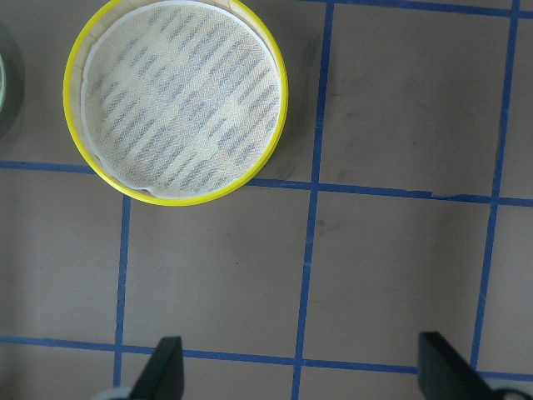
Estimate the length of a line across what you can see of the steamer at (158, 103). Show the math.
Real size ≈ 22.3 cm
Opposite edges: (63, 103), (287, 103)
Size in pixels = 287 - 63 = 224 px
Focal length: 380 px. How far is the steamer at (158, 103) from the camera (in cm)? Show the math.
Distance = focal length * real size / size in pixels = 380 * 22.3 / 224 = 37.8 cm
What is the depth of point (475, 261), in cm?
50.9
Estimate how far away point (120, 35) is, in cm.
39.4
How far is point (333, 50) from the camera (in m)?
0.488
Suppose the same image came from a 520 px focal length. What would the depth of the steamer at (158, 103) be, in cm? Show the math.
Distance = focal length * real size / size in pixels = 520 * 22.3 / 224 = 51.8 cm
